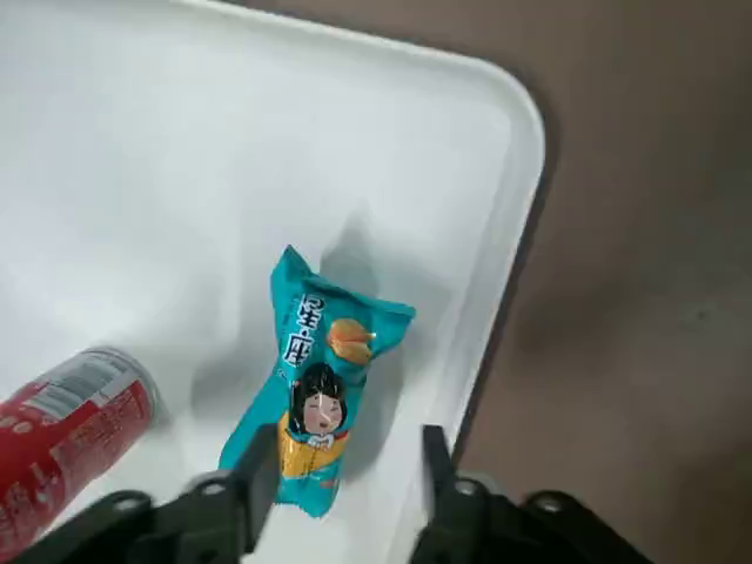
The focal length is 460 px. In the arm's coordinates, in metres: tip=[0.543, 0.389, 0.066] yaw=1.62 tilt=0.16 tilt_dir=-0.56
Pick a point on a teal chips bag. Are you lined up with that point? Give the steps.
Teal chips bag: pixel (320, 395)
Going straight down, the gripper lands at: (362, 405)
Gap right in the image ≈ -0.013 m
Gap up in the image ≈ 0.011 m
Image right, in the arm's axes = (cos(yaw), sin(yaw)) = (cos(1.62), sin(1.62)) = (-0.049, 0.999)
Image up, in the arm's axes = (-sin(yaw), cos(yaw)) = (-0.999, -0.049)
Move = gap right × image right + gap up × image up = -0.013 × (-0.049, 0.999) + 0.011 × (-0.999, -0.049) = (-0.010, -0.014) m
Goal = tip + move = (0.543, 0.389) + (-0.010, -0.014) = (0.533, 0.375) m
Length of the move = √((-0.010)² + (-0.014)²) = 0.017 m
Lined up (within 0.02 m)? 0.017 < 0.02, so yes
